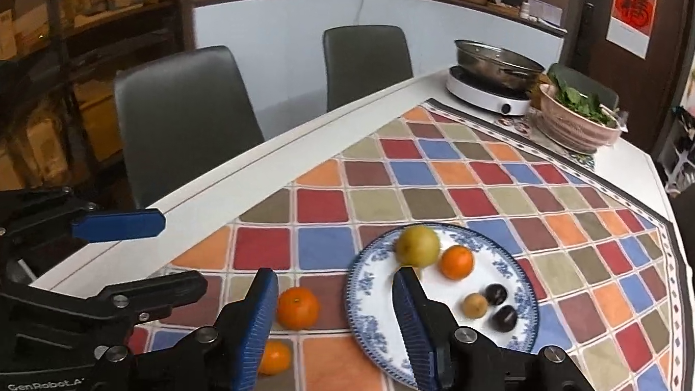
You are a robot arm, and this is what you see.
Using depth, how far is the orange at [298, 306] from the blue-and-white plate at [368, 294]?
7.8 cm
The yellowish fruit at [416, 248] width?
5.1 cm
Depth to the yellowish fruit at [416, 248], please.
32.1 cm
